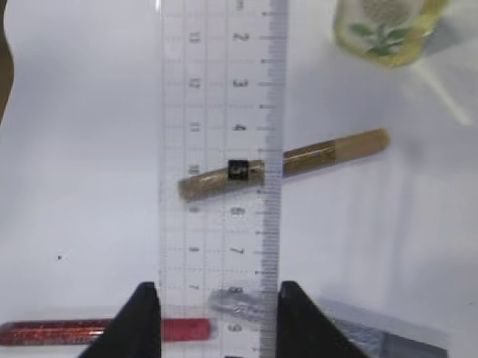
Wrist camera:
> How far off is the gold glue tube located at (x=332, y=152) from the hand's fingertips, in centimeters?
17.4 centimeters
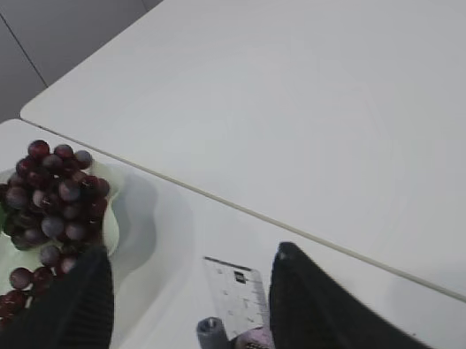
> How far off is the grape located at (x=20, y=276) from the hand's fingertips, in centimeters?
30.4 centimeters
